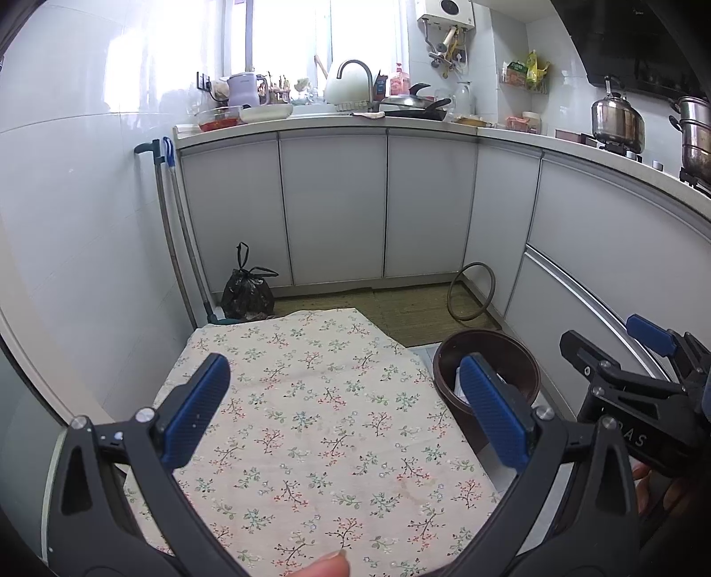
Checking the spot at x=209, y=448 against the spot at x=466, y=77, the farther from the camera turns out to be the spot at x=466, y=77.
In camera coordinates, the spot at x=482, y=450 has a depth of 56.8 cm.
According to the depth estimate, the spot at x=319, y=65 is 121.4 cm from the camera.
